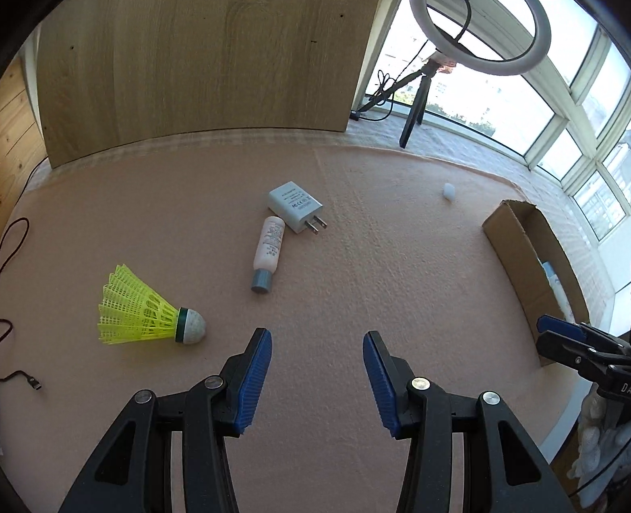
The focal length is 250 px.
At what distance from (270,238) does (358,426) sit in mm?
174

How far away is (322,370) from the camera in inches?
7.07

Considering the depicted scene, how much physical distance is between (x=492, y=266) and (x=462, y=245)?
6.2cm

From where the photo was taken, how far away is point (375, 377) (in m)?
0.088

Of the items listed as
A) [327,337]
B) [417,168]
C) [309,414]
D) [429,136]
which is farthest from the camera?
[429,136]

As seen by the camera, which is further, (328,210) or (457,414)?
(328,210)

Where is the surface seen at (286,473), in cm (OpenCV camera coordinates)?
(-2.2, 15.7, 12.8)

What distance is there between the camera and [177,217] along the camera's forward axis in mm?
228

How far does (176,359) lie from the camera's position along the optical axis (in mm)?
158

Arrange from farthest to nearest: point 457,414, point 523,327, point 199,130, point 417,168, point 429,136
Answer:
point 429,136 → point 417,168 → point 199,130 → point 523,327 → point 457,414

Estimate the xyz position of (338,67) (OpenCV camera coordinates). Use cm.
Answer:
(3.4, -29.2, 29.8)

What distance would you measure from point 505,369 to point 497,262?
0.537 feet

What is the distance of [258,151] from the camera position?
12.22 inches

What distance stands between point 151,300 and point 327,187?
229 millimetres

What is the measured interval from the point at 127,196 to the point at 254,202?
163 mm

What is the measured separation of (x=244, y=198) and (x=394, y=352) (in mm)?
217

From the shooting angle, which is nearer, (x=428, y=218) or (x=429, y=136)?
(x=428, y=218)

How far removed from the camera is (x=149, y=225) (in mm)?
215

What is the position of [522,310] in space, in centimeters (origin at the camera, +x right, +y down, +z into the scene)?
(30.7, 7.5, 26.4)

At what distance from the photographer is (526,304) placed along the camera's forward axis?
258 millimetres

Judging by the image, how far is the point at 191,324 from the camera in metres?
0.155

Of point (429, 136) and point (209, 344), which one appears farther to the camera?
point (429, 136)

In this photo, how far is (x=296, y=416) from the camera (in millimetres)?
155
